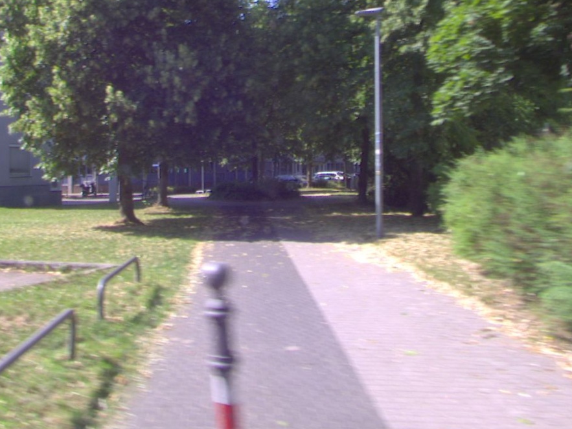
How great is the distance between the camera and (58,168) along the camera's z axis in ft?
52.1

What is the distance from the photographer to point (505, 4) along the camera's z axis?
909 cm

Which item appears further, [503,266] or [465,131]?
[465,131]

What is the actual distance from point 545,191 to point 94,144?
11.1m

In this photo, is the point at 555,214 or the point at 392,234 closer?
the point at 555,214

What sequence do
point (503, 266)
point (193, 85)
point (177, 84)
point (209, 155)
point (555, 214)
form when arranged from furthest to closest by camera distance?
point (209, 155) → point (193, 85) → point (177, 84) → point (503, 266) → point (555, 214)

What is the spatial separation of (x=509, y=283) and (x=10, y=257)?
7258mm

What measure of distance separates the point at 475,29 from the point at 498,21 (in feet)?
1.19

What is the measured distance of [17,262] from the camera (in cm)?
935

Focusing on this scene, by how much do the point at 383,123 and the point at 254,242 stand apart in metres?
4.17

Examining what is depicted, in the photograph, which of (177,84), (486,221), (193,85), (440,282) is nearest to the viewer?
(486,221)

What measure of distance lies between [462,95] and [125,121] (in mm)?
7244

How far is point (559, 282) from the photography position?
19.4 feet

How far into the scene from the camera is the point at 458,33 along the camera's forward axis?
10821 millimetres

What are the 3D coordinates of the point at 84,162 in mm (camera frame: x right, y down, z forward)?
(-5676, -1386, 17345)

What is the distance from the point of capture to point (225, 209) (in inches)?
986

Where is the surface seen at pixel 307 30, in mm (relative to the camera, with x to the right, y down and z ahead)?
(508, -4296, 15277)

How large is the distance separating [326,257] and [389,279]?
218cm

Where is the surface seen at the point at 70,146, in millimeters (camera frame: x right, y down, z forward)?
(-5258, -1573, 14962)

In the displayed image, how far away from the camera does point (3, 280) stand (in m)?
8.38

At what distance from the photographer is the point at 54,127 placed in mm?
14302

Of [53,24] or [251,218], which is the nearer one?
[53,24]

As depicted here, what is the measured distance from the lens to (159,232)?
15.4 meters
